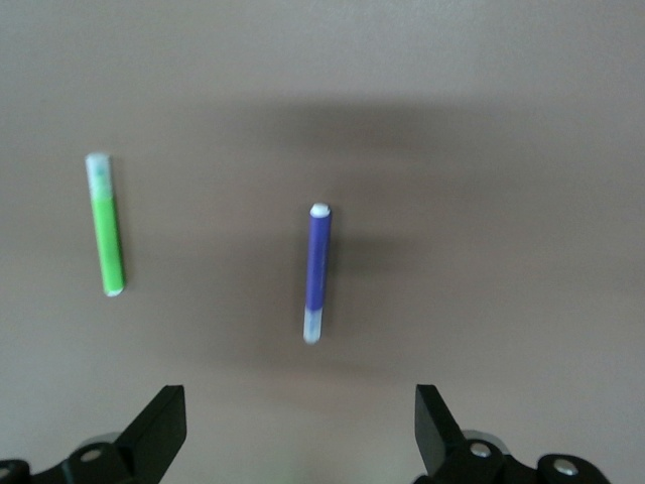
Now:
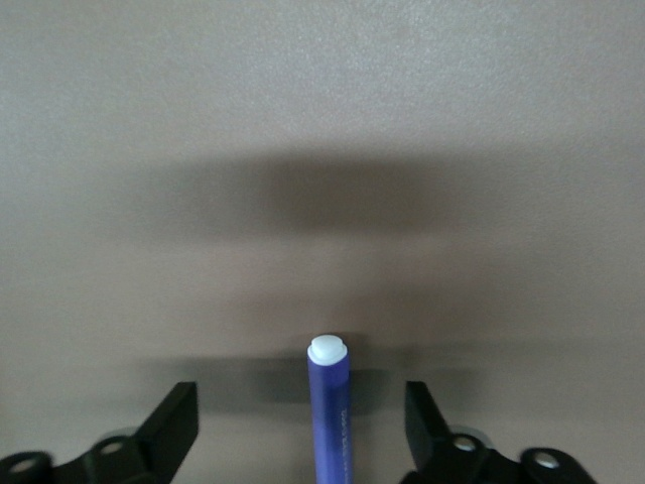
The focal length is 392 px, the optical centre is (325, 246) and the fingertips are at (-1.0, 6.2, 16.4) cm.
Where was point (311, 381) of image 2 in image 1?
[310, 228]
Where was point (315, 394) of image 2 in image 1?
[311, 236]
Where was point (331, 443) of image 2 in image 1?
[316, 267]
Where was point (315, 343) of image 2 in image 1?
[314, 207]
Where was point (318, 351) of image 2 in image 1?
[316, 211]
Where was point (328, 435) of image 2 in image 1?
[315, 261]
